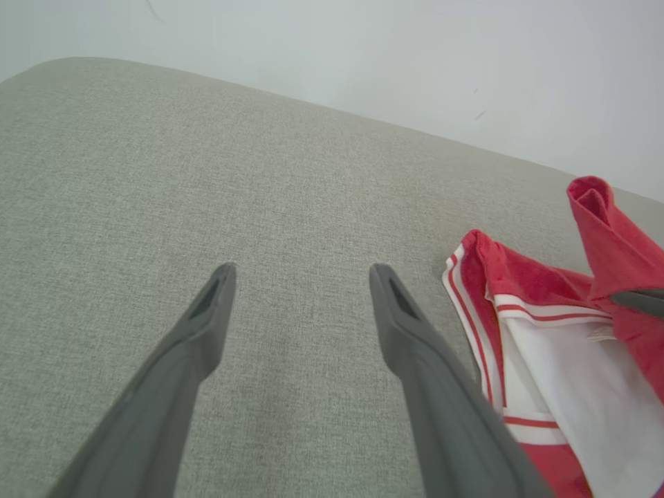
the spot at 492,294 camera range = 21.7 centimetres.
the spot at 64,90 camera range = 29.0 centimetres.
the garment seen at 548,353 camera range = 20.6 centimetres.
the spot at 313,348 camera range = 18.6 centimetres.
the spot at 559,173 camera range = 49.2 centimetres.
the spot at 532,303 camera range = 22.7 centimetres.
